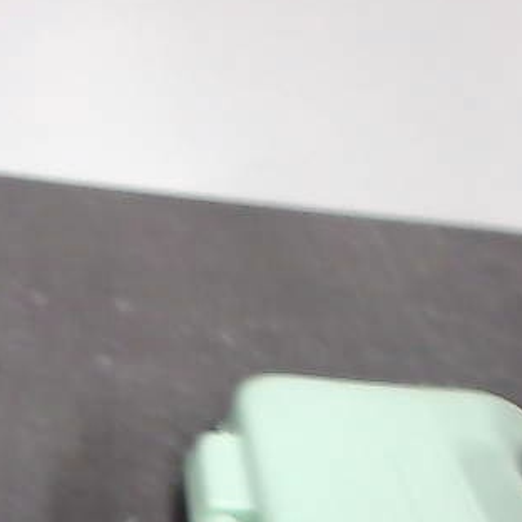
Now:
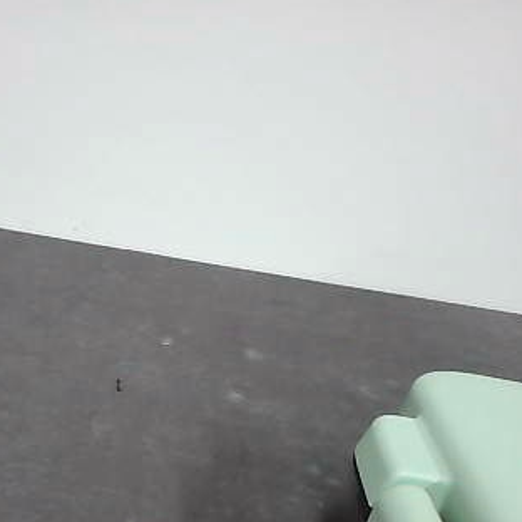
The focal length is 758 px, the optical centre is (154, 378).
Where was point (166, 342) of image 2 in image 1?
[38, 300]
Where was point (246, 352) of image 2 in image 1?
[116, 303]
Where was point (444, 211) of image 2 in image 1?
[310, 124]
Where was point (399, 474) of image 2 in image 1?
[212, 502]
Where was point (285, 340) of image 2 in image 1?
[155, 283]
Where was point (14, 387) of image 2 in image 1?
out of view
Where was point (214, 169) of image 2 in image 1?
[81, 91]
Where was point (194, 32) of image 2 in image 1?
out of view
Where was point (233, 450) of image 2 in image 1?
[98, 429]
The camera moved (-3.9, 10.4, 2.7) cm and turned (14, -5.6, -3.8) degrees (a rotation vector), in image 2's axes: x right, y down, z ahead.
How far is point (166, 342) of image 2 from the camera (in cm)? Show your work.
Same point in image 1: (38, 300)
Lens distortion: small
With the camera's turn undone = (38, 300) rotated by (-14, 5.6, 3.8) degrees = (112, 481)
Shift in y = 481 − 342 = 139 px
Pixels from centre = 481 − 378 = 103 px
Depth = (focal length × move down − pixels from centre × move ahead) ÷ shift = (758 × 10.4 − 103 × 2.7) ÷ 139 = (7883.2 − 278.1) ÷ 139 = 7605.1 ÷ 139 = 54.7 cm
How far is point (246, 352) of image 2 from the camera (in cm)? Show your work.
Same point in image 1: (116, 303)
Lens distortion: small
With the camera's turn undone = (116, 303) rotated by (-14, 5.6, 3.8) degrees = (189, 489)
Shift in y = 489 − 352 = 137 px
Pixels from centre = 489 − 378 = 111 px
Depth = (focal length × move down − pixels from centre × move ahead) ÷ shift = (758 × 10.4 − 111 × 2.7) ÷ 137 = (7883.2 − 299.7) ÷ 137 = 7583.5 ÷ 137 = 55.4 cm
